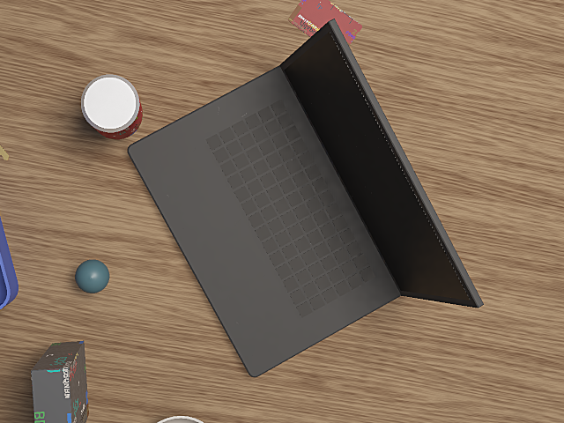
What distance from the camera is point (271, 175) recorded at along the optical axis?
3.406 feet

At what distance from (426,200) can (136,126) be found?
0.36 metres

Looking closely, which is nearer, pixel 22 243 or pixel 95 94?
pixel 95 94

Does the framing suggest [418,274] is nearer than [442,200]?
Yes

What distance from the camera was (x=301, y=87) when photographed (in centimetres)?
100.4

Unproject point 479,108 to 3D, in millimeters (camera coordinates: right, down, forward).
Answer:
(265, -138, 1089)

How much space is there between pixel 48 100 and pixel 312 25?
35.4 centimetres

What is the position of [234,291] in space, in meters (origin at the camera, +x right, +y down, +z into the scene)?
(-0.061, 0.103, 1.035)

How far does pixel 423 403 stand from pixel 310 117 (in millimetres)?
411

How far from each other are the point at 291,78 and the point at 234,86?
0.249 feet

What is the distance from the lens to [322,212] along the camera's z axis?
104.8cm

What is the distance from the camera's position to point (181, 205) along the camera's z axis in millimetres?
1023

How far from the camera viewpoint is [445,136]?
1083 mm

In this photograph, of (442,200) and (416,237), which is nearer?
(416,237)

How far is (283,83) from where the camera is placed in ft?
3.41

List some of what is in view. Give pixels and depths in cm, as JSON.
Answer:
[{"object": "laptop", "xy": [299, 205], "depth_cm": 104.5}, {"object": "ball", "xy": [92, 276], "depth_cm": 97.9}, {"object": "box", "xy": [61, 384], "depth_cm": 85.8}]

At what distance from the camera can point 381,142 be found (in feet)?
2.86

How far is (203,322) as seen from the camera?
3.419ft
